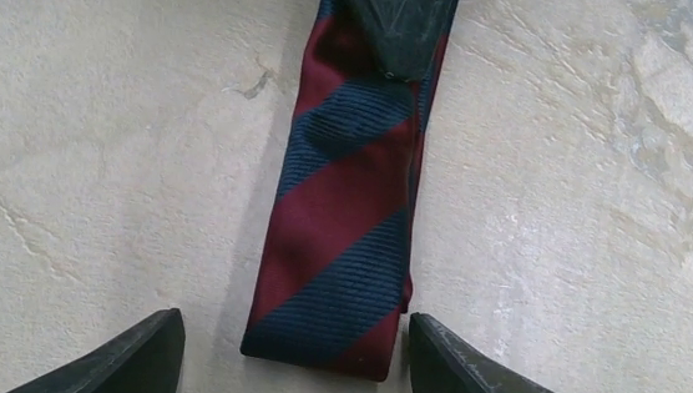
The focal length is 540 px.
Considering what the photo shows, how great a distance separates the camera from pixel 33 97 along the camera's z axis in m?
0.166

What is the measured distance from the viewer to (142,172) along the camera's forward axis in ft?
0.536

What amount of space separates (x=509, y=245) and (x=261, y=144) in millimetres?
83

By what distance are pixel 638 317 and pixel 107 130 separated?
17.4cm

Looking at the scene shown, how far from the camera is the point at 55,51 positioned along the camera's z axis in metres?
0.172

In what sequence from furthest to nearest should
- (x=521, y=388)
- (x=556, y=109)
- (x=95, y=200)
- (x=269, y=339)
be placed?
1. (x=556, y=109)
2. (x=95, y=200)
3. (x=269, y=339)
4. (x=521, y=388)

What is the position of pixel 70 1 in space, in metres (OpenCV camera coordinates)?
(-0.091, -0.064, 0.177)

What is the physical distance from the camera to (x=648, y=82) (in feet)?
0.625

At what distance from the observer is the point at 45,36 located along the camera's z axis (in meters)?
0.173

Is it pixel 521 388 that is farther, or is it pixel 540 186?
pixel 540 186

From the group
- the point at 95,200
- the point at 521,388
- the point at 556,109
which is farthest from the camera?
the point at 556,109

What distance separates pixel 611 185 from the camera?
0.178 m

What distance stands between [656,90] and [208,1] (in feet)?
0.507

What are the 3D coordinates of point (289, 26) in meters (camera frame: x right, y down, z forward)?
(-0.019, -0.056, 0.183)

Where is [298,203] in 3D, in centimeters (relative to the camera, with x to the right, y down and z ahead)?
(-1.3, 0.2, 14.4)

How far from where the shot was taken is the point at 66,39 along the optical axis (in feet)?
0.568

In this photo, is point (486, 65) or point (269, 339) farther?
point (486, 65)

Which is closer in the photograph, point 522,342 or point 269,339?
point 269,339

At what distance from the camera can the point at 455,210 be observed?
0.558 ft

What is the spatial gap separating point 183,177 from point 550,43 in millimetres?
131

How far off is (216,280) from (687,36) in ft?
0.597

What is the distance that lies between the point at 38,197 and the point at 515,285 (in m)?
0.147

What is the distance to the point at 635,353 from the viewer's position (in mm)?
162
